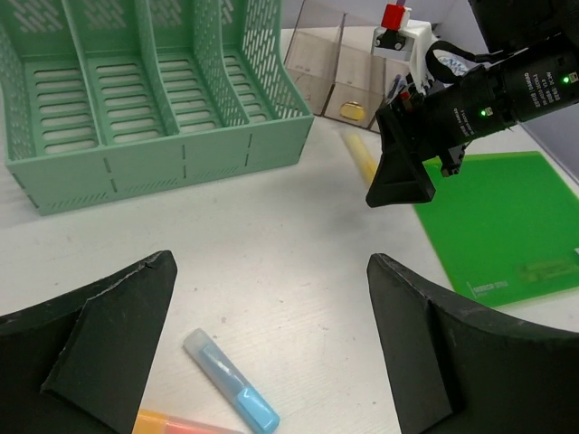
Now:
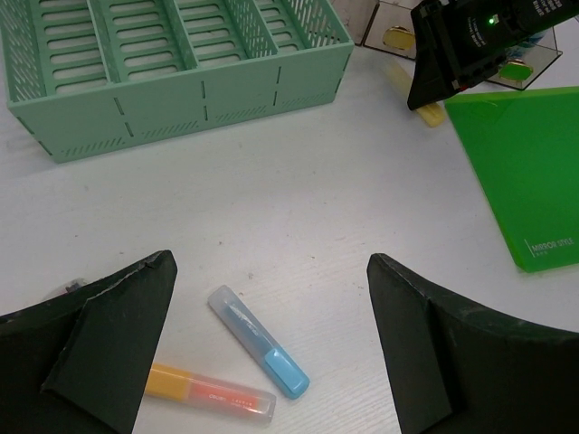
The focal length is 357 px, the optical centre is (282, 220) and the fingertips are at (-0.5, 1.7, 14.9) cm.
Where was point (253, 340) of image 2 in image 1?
[226, 381]
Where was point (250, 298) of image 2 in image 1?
[223, 340]
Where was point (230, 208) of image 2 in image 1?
[205, 257]
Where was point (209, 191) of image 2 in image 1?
[185, 241]
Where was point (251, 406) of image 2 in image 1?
out of view
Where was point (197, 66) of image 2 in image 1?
[179, 132]
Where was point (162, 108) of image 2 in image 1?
[146, 168]
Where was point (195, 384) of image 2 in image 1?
[170, 426]
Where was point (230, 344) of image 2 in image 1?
[203, 385]
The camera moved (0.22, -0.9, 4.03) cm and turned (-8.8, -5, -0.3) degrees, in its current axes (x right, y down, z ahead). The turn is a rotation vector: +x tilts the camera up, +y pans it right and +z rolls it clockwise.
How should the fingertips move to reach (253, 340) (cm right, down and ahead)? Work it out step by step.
Same point in image 1: (226, 381)
Lens distortion: small
Without the rotation = (226, 381) rotated by (8.8, 5, 0.3) degrees = (259, 317)
Parallax in y = 317 - 340 = -23 px
Pixels from centre = 317 - 220 = 97 px
Depth = (focal length * move down - pixels from centre * move ahead) / parallax = (357 * (-0.9) - 97 * 4.03) / (-23) = (-321.3 - 390.91) / (-23) = -712.21 / (-23) = 31.0 cm
Right of the camera = (x - centre x) * depth / focal length = (253 - 282) * 31.0 / 357 = -2.5 cm
Down from the camera = (y - centre y) * depth / focal length = (340 - 220) * 31.0 / 357 = 10.4 cm
From the fingertips = (right, down, depth) - fingertips = (-2.5, 10.4, 31.0) - (-0.5, 1.7, 14.9) = (-2.0, 8.7, 16.1) cm
Between the fingers? no
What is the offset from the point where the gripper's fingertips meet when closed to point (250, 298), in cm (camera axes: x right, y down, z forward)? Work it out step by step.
Same point in image 1: (223, 340)
Lens distortion: small, but the point shifts too little to triangulate reliably
Depth: about 34.0 cm
Right of the camera = (x - centre x) * depth / focal length = (250 - 282) * 34.0 / 357 = -3.0 cm
Down from the camera = (y - centre y) * depth / focal length = (298 - 220) * 34.0 / 357 = 7.4 cm
From the fingertips = (right, down, depth) - fingertips = (-3.0, 7.4, 34.0) - (-0.5, 1.7, 14.9) = (-2.5, 5.7, 19.1) cm
Between the fingers? no
